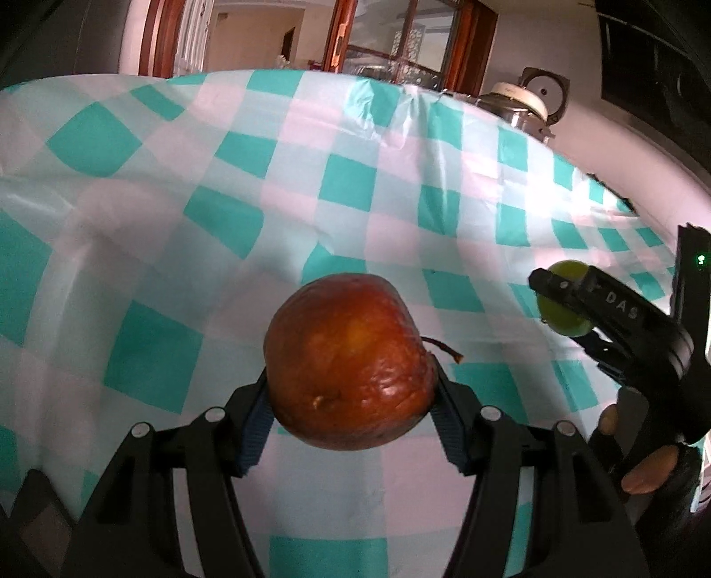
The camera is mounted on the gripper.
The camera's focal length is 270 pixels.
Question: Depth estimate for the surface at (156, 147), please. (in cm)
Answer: Roughly 13.1cm

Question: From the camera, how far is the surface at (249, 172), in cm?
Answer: Roughly 21.9cm

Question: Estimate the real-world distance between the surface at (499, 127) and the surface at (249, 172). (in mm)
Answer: Roughly 307mm

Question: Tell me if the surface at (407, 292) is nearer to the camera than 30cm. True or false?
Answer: True

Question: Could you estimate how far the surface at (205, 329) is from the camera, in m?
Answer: Roughly 0.153m

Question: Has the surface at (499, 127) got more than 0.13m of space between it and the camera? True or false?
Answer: True

